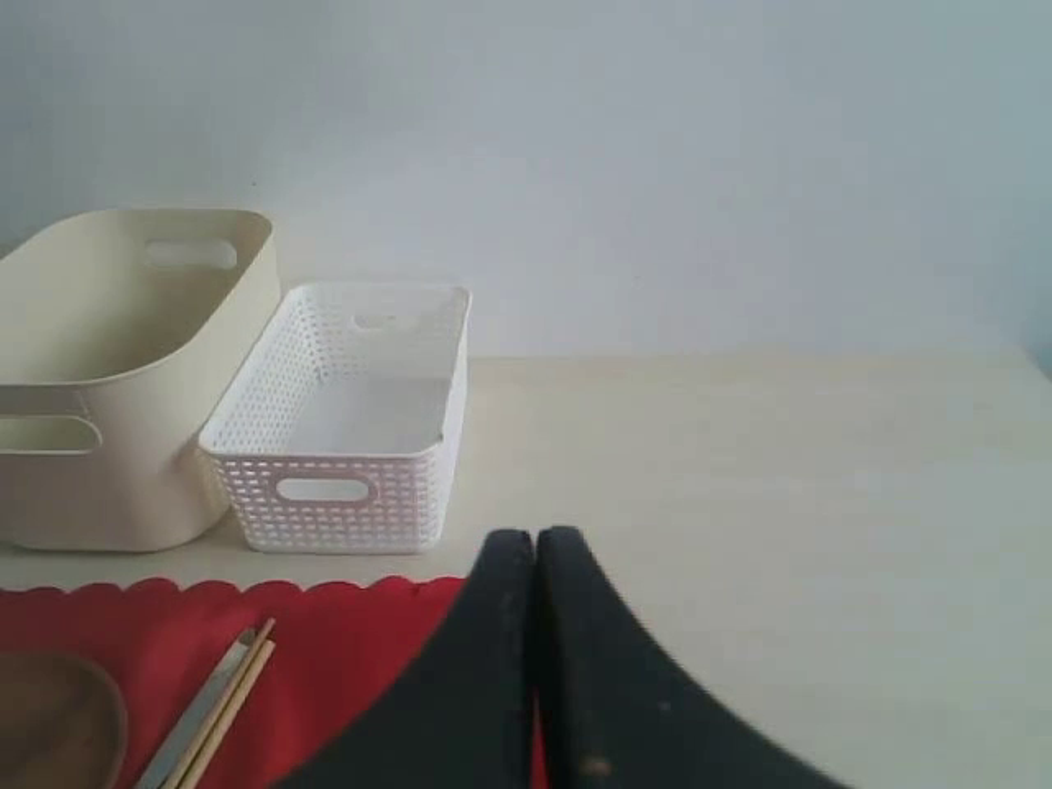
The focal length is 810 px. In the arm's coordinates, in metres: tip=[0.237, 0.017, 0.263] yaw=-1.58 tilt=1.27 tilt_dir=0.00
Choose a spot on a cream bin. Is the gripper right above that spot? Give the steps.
Cream bin: pixel (115, 378)
Where the gripper would land: below the picture
Gap right in the picture ≈ -0.223 m
Gap up in the picture ≈ 0.274 m
Picture right, in the arm's axes = (cos(yaw), sin(yaw)) = (cos(-1.58), sin(-1.58)) = (-0.009, -1.000)
Picture up, in the arm's axes = (-sin(yaw), cos(yaw)) = (1.000, -0.009)
Move = gap right × picture right + gap up × picture up = -0.223 × (-0.009, -1.000) + 0.274 × (1.000, -0.009) = (0.276, 0.221) m
Target = tip + move = (0.237, 0.017) + (0.276, 0.221) = (0.513, 0.238) m
Distance to move = √(0.276² + 0.221²) = 0.354 m
Lined up (within 0.02 m)? 0.354 ≥ 0.02, so no
